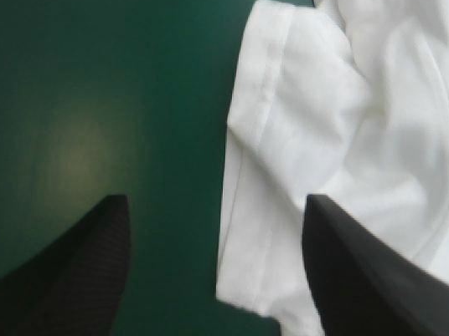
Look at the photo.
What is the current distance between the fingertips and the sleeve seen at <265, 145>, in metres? 0.112 m
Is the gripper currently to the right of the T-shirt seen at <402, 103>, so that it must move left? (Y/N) N
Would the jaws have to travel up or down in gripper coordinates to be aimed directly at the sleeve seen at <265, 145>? down
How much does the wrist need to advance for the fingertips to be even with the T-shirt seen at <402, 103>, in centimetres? 9.4 cm
